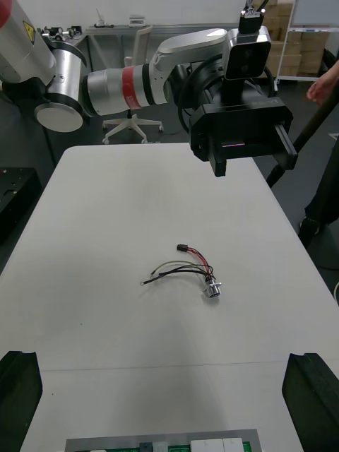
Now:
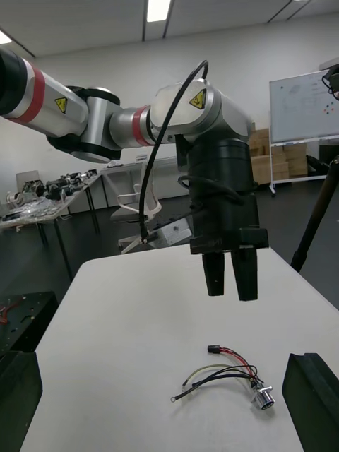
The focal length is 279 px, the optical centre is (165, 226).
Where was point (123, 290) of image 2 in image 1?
[106, 183]
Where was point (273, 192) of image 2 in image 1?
[275, 89]
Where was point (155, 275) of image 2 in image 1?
[137, 172]
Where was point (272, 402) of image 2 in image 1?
[218, 294]
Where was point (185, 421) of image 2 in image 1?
[149, 300]
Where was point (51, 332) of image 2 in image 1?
[37, 216]
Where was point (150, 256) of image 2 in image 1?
[135, 150]
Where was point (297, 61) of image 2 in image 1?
out of view
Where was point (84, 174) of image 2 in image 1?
[66, 32]
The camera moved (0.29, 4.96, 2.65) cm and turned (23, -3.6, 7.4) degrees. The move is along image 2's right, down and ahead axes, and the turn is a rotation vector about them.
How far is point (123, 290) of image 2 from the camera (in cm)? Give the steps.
In image 1: (106, 183)
Lens distortion: small
Corrected for the turn = (106, 183) rotated by (-23, 3.6, -7.4) degrees = (125, 303)
Disparity in y = 303 − 290 = 13 px
Pixels from centre = 303 − 226 = 77 px
Depth = (focal length × move down − pixels from centre × move ahead) ÷ disparity = (279 × 4.96 − 77 × 2.65) ÷ 13 = (1383.84 − 204.05) ÷ 13 = 1179.79 ÷ 13 = 90.8 cm
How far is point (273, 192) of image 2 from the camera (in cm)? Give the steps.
In image 1: (275, 89)
Lens distortion: small
Corrected for the turn = (275, 89) rotated by (-23, 3.6, -7.4) degrees = (272, 196)
Disparity in y = 196 − 192 = 4 px, too small to triangulate
Estimated depth ≈ 449.4 cm
